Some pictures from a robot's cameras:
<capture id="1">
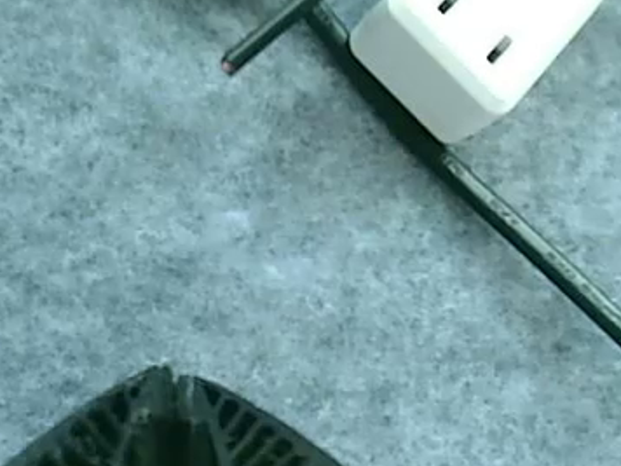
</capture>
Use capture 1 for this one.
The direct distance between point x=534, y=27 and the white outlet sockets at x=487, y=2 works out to 0.4 inches.
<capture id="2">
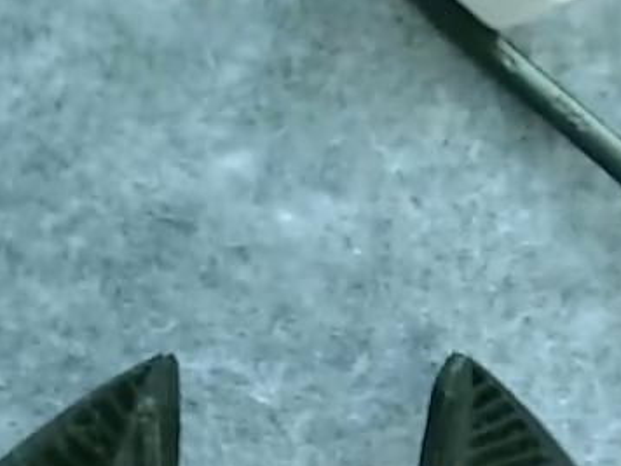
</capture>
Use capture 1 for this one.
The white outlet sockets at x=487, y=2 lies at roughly 5.7 inches from the camera.
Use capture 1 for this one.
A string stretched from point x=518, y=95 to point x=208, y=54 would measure 2.3 inches.
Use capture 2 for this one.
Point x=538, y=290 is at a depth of 6.3 inches.
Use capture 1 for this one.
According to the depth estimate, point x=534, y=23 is 5.7 inches from the camera.
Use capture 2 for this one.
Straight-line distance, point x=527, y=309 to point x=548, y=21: 2.2 inches.
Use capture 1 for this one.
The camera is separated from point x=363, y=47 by 5.9 inches.
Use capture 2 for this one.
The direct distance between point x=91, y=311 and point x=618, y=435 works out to 4.3 inches.
